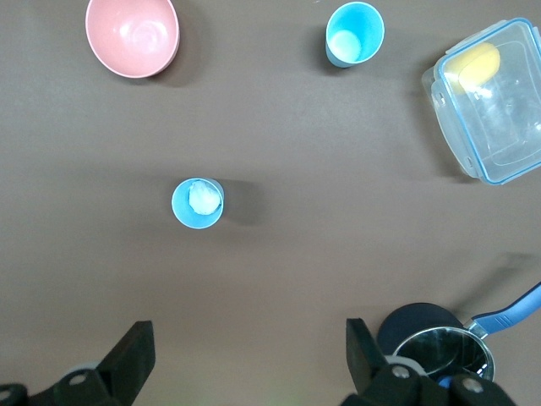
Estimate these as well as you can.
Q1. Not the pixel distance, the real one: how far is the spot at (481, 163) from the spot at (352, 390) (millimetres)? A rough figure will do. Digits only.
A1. 490

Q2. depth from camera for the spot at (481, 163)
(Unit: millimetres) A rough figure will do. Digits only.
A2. 477

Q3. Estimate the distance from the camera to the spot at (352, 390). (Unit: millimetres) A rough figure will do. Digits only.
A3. 652

